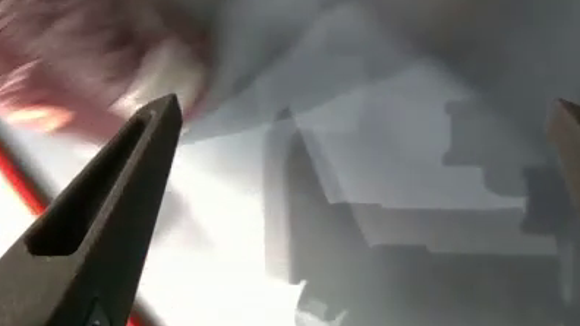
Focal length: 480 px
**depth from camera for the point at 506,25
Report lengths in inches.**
It's about 7.5in away.

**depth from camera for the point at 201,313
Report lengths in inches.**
It's about 7.4in away.

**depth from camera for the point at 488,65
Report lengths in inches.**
It's about 7.4in away.

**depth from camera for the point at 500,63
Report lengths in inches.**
It's about 7.4in away.

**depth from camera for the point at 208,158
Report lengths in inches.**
It's about 7.8in away.

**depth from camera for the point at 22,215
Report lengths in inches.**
It's about 8.4in away.

